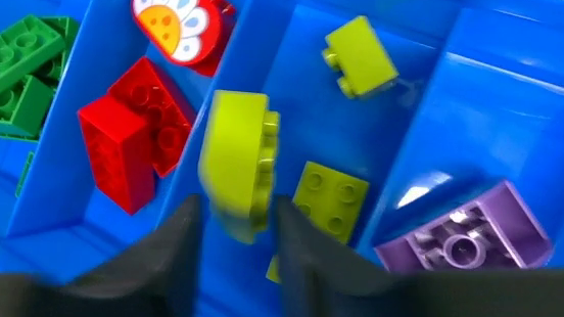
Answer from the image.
### Sweeping your gaze down the frame from its upper edge, which would you notice first, the yellow-green brick at pixel (356, 53) or the purple brick at pixel (492, 231)?
the yellow-green brick

### If I add a logo on one half, which half keeps it off the purple brick at pixel (492, 231), left or right?
left

### If a line-scan sensor read this frame column by column starting from the left edge, which would it capture first, the purple brick at pixel (492, 231) or the yellow-green brick at pixel (356, 53)?
the yellow-green brick

